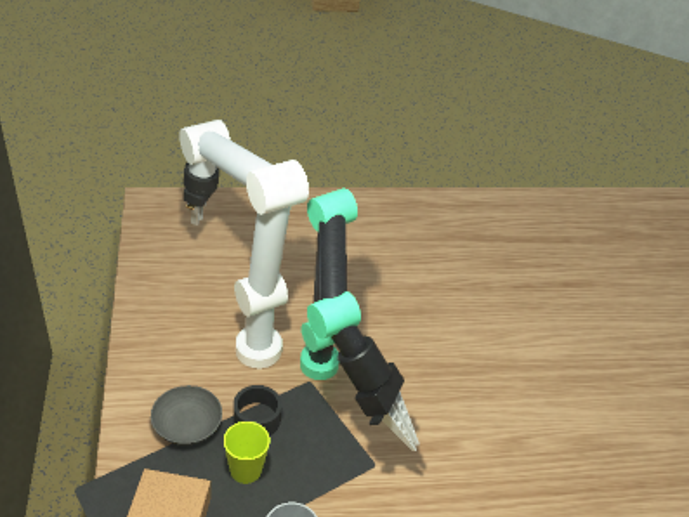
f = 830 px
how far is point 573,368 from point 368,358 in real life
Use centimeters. 62cm.
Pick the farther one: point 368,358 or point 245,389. Point 245,389.
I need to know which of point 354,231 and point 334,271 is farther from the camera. Point 354,231.
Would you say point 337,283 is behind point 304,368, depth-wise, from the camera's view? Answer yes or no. No.
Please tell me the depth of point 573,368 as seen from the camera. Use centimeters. 177cm.
